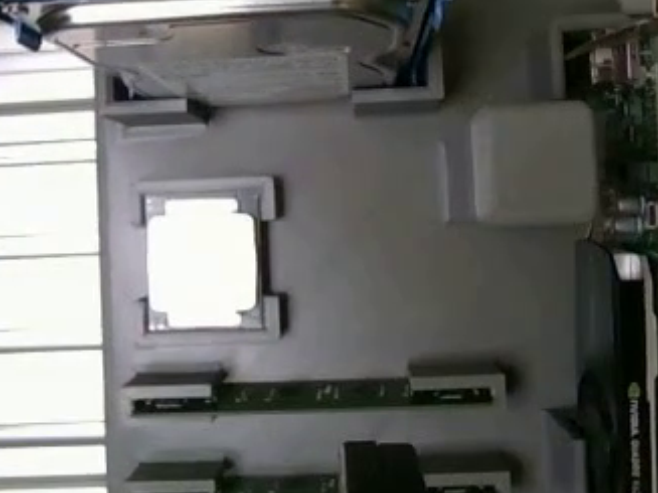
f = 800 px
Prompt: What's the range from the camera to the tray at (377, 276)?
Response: 12.7 inches

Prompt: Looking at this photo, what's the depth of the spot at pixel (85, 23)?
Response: 7.1 inches

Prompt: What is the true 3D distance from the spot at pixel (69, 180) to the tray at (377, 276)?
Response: 5.4 inches

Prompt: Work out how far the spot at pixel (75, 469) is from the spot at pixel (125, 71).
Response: 7.3 inches

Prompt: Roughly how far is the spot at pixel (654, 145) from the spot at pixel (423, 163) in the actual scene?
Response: 4.0 inches

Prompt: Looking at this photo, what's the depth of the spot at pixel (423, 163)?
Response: 12.6 inches

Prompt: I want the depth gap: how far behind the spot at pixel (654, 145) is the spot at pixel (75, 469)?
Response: 4.0 inches

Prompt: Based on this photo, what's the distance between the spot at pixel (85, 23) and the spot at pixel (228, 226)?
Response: 5.5 inches

